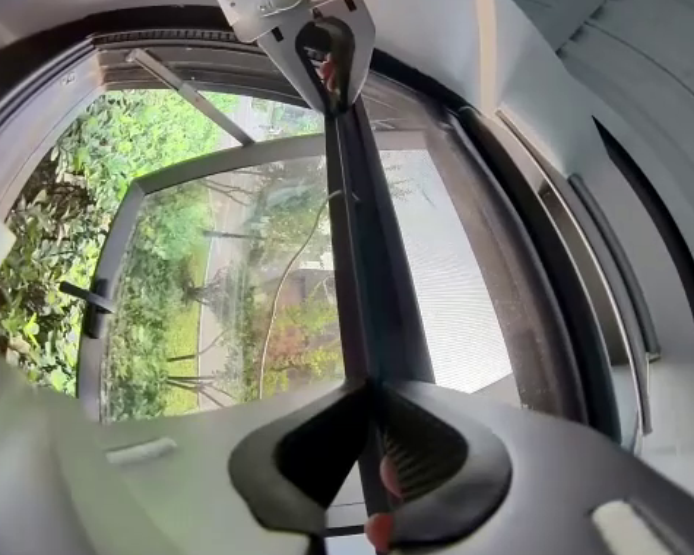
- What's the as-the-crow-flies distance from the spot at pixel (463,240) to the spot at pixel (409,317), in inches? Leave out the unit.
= 11.9
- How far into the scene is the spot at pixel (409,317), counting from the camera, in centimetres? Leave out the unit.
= 11.5
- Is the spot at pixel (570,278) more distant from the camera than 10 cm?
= yes
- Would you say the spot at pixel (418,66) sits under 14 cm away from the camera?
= no
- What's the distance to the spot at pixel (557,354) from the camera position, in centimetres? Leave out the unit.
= 21.1
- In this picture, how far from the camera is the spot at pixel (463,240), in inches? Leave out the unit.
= 13.8
